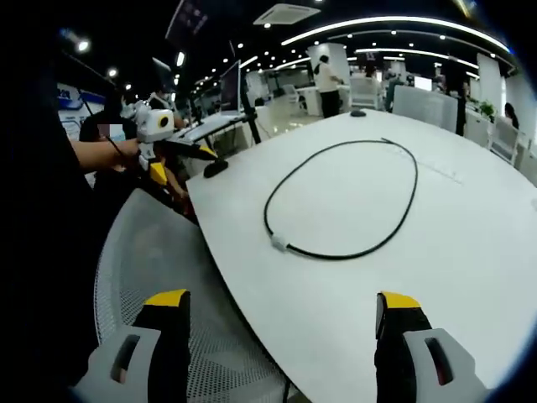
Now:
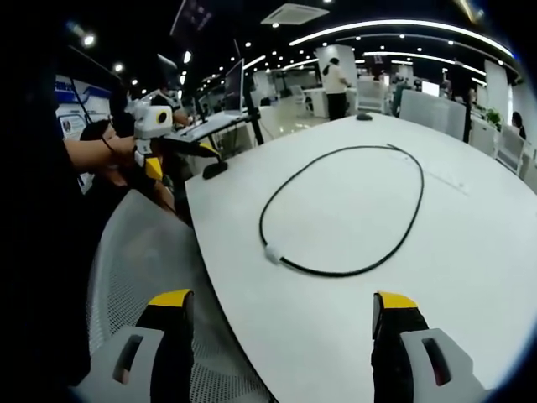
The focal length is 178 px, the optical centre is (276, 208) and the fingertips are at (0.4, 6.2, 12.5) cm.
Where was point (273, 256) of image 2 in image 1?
[279, 244]
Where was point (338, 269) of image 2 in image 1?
[339, 252]
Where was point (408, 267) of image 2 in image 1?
[404, 252]
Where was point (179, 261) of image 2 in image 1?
[186, 256]
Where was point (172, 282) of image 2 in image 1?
[180, 276]
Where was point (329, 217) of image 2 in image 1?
[329, 207]
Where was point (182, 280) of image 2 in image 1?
[189, 275]
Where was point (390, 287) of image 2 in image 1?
[390, 280]
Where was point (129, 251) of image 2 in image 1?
[137, 246]
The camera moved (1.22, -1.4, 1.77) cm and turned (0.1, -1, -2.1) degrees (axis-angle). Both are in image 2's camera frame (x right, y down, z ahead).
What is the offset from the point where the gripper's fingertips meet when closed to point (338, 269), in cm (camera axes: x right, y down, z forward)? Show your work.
Match in image 1: (339, 252)
Lens distortion: small
Corrected for the turn = (339, 252) rotated by (-0.1, 1, 2.1) degrees = (341, 255)
Shift in y = 255 - 269 = -14 px
Pixels from centre = 255 - 208 = 47 px
Depth = (focal length × move down - pixels from centre × move ahead) / shift = (178 × (-1.4) - 47 × 1.77) / (-14) = (-249.2 - 83.19) / (-14) = -332.39 / (-14) = 23.7 cm
Right of the camera ≈ 9.0 cm
Down from the camera ≈ 8.7 cm
From the fingertips = (right, down, depth) - fingertips = (9.0, 8.7, 23.7) - (0.4, 6.2, 12.5) = (8.6, 2.5, 11.2) cm
Between the fingers? no
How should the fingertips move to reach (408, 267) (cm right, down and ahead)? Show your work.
Match in image 1: (404, 252)
Lens distortion: too large to triangulate
Estimated depth ≈ 20.3 cm
Right of the camera ≈ 19.8 cm
Down from the camera ≈ 8.8 cm
From the fingertips = (right, down, depth) - fingertips = (19.8, 8.8, 20.3) - (0.4, 6.2, 12.5) = (19.4, 2.6, 7.8) cm
Between the fingers? no
